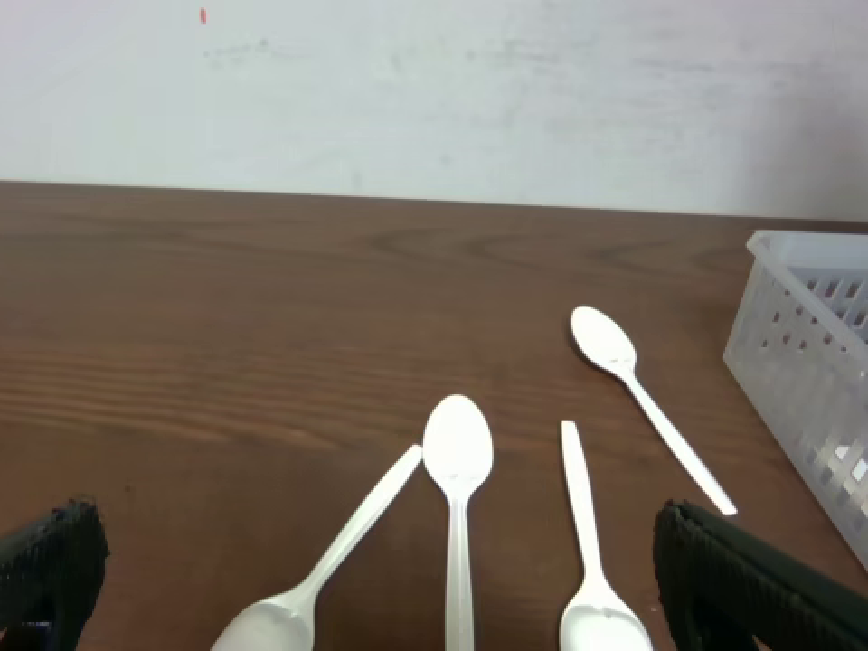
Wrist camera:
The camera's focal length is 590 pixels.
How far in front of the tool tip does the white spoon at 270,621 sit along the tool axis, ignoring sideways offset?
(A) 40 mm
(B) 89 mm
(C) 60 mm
(B)
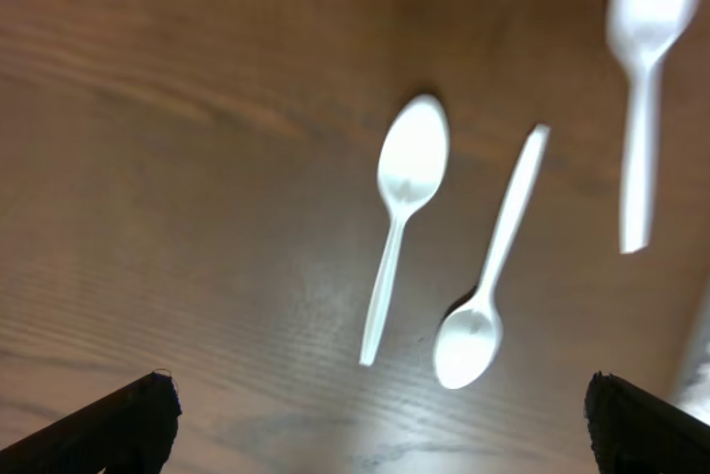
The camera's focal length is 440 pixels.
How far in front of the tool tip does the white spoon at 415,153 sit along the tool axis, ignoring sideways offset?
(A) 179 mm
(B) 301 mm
(A)
